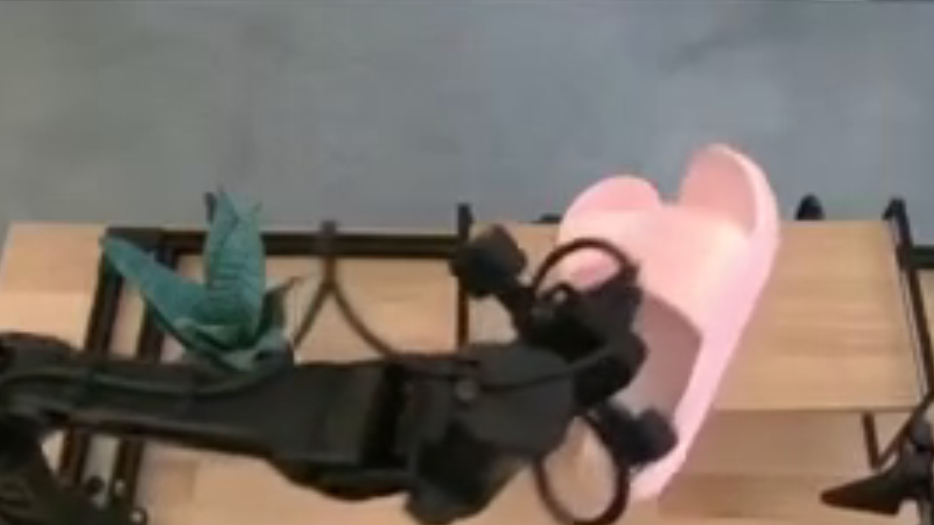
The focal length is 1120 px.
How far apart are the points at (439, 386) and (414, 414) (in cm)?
5.7
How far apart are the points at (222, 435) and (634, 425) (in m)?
0.25
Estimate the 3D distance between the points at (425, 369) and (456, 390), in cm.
6.8
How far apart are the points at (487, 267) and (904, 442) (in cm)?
45.4
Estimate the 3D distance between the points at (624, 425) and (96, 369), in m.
0.32
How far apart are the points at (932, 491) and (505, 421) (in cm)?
46.4
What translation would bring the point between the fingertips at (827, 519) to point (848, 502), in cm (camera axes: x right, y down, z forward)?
2.2, -1.3, 1.7
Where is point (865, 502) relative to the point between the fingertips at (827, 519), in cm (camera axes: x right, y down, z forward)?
3.7, -1.3, 1.9
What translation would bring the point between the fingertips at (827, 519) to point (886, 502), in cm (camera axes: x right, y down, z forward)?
5.5, -1.3, 2.2
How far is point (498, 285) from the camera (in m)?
0.68
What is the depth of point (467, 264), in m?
0.68
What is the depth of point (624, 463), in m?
0.73
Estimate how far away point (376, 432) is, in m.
0.63
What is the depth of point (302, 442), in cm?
62.3
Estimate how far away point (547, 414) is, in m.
0.58
